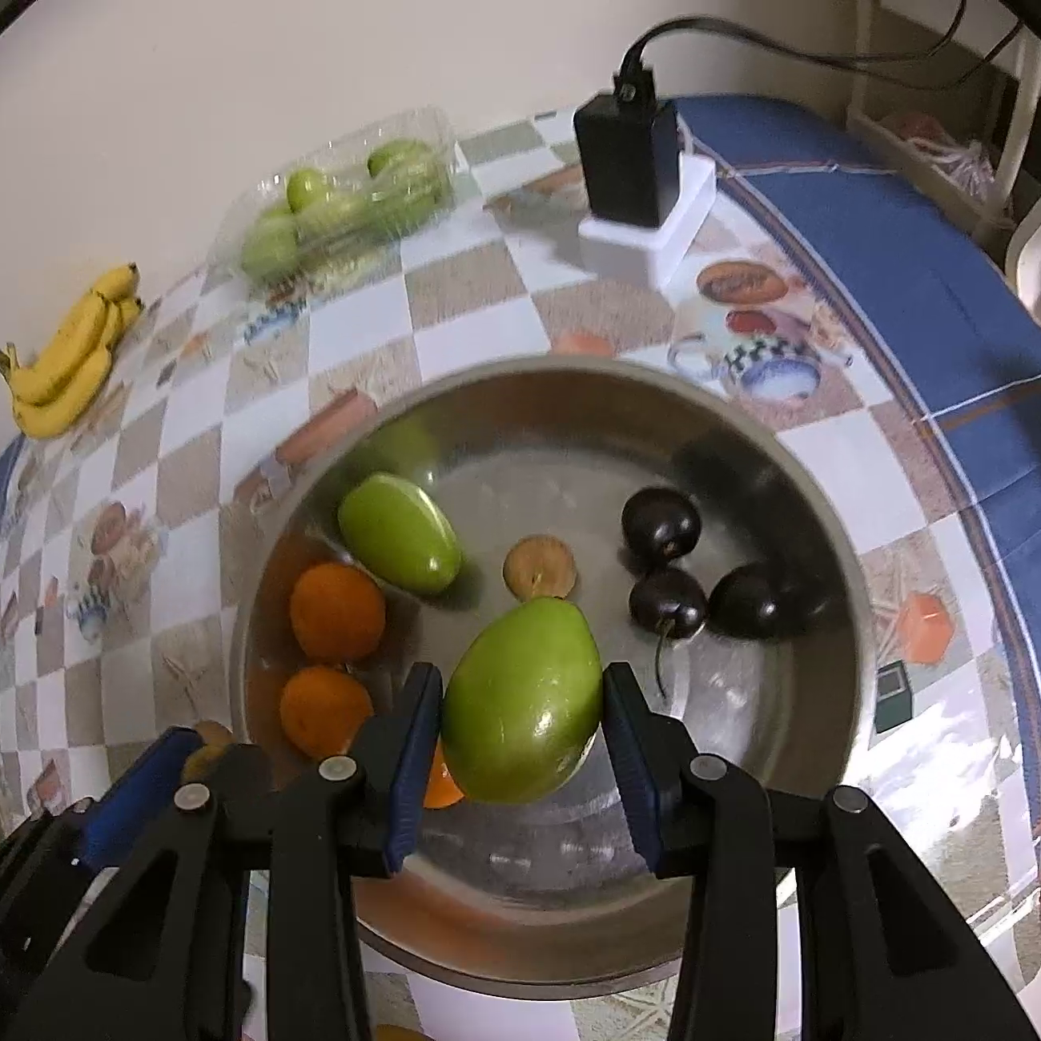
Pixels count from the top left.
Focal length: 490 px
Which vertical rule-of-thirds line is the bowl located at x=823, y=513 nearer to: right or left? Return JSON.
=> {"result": "right"}
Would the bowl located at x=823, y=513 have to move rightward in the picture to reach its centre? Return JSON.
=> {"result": "no"}
